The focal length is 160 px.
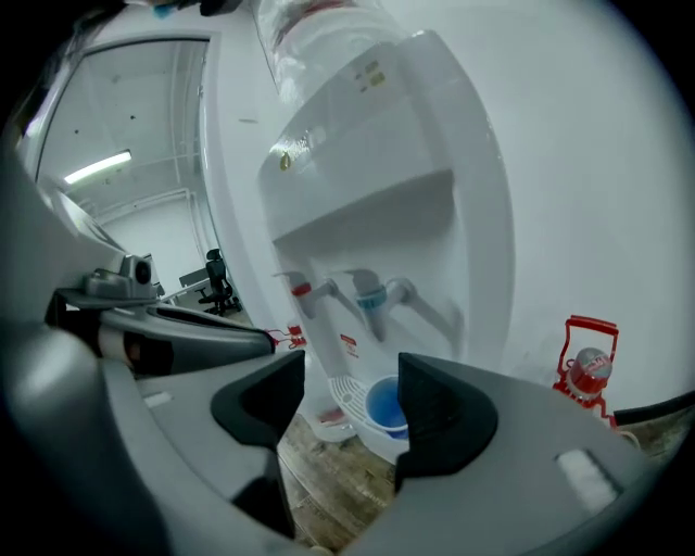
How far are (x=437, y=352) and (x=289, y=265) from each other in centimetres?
23.1

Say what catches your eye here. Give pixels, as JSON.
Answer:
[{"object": "blue tap", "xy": [368, 293]}, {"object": "blue cup", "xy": [386, 403]}]

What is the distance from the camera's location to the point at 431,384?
0.190ft

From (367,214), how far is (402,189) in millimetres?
48

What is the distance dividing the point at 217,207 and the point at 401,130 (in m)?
0.708

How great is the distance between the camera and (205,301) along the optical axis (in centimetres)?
224.3

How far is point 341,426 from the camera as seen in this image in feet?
1.347

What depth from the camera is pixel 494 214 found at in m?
0.062

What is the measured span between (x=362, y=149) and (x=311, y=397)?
51.2cm

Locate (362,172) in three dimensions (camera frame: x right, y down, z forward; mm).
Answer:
(8, -68, 97)

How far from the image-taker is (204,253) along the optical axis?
2.695 metres

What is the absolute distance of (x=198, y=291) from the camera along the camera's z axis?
2.179m

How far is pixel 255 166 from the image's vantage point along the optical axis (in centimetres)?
58.0

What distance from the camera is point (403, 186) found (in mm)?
87

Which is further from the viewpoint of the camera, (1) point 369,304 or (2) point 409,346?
(2) point 409,346

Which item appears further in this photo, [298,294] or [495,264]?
[298,294]

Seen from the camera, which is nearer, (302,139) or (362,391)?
(302,139)

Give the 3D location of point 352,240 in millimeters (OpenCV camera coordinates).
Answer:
(2, -37, 169)
